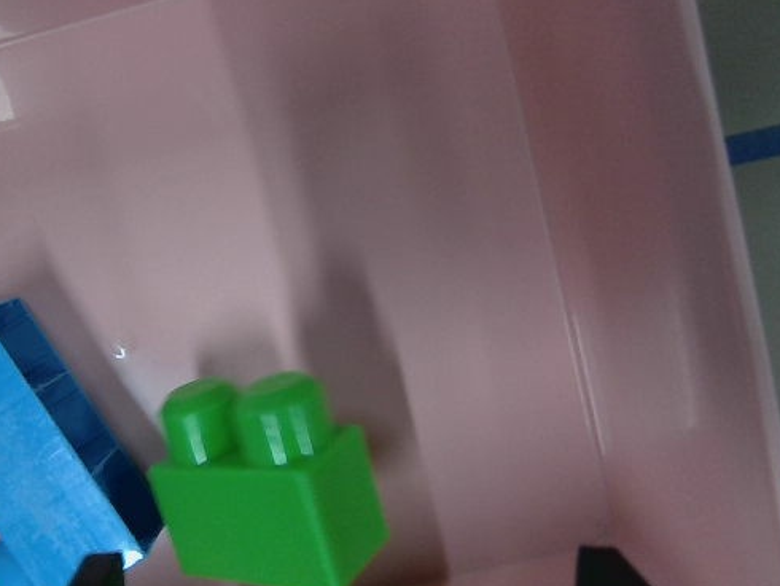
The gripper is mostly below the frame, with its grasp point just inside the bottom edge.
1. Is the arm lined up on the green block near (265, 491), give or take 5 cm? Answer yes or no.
Yes
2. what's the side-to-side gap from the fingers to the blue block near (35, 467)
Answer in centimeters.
Something like 9.4 cm left.
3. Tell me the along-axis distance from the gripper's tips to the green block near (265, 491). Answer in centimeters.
It's 6.0 cm.
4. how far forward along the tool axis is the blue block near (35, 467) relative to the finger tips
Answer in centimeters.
7.6 cm more.
